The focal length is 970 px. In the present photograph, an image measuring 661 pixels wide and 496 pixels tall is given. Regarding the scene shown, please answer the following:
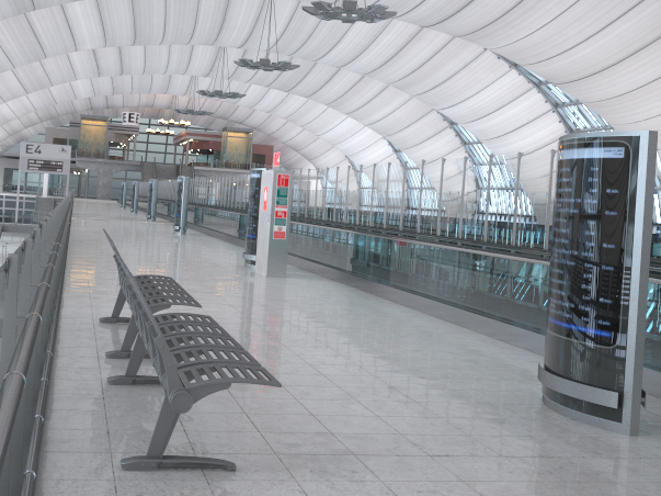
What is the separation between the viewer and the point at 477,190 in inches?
594

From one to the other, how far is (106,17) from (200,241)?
1454 inches

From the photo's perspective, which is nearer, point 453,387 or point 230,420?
point 230,420

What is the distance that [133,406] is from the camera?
19.2ft

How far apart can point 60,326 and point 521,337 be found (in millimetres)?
4471

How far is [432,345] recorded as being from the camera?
31.3ft

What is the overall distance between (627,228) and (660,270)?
160 inches

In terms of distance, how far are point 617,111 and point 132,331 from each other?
49625 mm

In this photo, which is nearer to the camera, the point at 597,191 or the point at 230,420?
the point at 230,420

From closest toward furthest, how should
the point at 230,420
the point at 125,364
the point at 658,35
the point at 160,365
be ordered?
the point at 160,365
the point at 230,420
the point at 125,364
the point at 658,35

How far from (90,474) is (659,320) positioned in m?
4.98

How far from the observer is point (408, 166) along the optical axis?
59.8 ft

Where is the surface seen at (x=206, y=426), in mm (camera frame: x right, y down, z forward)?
(-698, 999, 5512)

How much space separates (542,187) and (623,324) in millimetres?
7074

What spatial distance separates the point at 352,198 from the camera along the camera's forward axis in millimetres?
21747

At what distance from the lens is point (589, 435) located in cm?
606

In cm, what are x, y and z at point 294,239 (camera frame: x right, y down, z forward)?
(-76, -18, 2031)

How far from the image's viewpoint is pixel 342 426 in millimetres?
5778

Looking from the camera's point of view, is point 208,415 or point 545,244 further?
point 545,244

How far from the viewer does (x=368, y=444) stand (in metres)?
5.38

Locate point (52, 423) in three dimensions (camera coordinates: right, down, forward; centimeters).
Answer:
(-152, 95, 531)

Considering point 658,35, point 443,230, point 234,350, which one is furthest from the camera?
point 658,35

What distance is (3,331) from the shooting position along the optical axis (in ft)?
9.64
